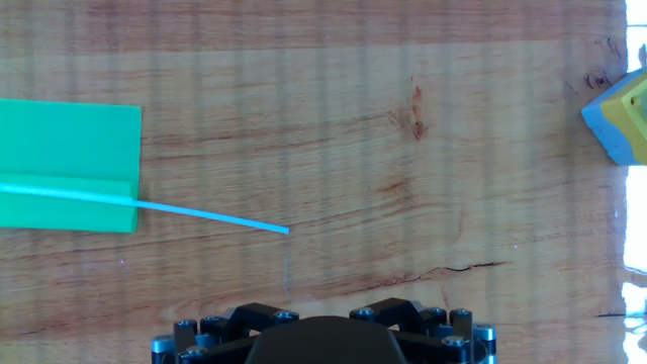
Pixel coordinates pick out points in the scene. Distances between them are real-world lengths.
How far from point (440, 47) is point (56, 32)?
371 millimetres

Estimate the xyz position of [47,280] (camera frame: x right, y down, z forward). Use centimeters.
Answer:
(-27.2, 8.9, 44.4)

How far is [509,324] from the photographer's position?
45.2 centimetres

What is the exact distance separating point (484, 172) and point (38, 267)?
1.457 feet

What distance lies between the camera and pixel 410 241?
1.476 ft

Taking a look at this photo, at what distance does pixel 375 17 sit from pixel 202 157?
8.50 inches

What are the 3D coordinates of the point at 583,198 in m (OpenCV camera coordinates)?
(0.252, 0.010, 0.451)

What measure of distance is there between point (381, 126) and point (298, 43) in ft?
0.37

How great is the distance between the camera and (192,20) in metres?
0.44

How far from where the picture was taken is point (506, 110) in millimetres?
448

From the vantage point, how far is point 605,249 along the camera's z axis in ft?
1.49

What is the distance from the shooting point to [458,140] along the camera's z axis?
0.45 meters

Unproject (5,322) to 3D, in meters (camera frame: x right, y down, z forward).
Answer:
(-0.315, 0.130, 0.444)

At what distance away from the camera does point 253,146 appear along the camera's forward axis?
17.55 inches

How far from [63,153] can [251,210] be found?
0.617 ft

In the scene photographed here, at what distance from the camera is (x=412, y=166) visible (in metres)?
0.45

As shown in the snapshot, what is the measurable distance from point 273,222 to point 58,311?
22.6 cm

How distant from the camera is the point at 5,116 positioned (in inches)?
17.28
